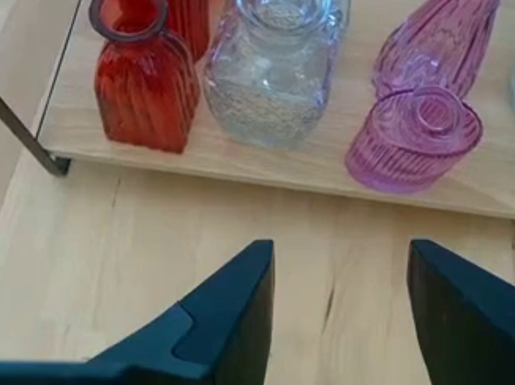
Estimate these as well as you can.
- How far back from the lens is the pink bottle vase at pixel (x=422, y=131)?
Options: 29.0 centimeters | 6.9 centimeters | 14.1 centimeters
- 29.0 centimeters
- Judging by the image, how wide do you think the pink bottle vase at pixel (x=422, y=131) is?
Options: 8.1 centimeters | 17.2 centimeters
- 8.1 centimeters
